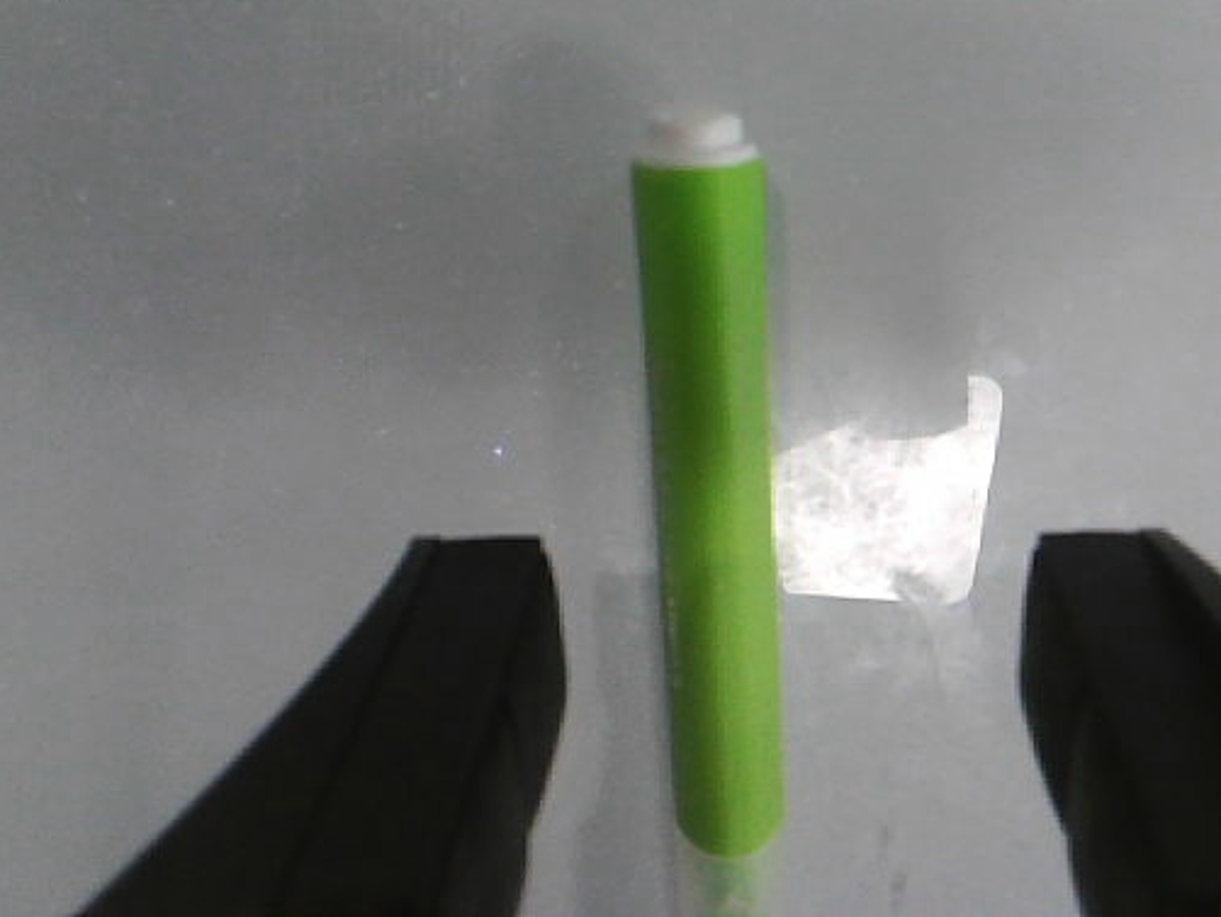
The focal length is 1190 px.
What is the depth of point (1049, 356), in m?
0.160
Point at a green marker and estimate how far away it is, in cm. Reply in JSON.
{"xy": [699, 181], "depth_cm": 13.8}
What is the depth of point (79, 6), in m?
0.141
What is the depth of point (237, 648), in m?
0.161
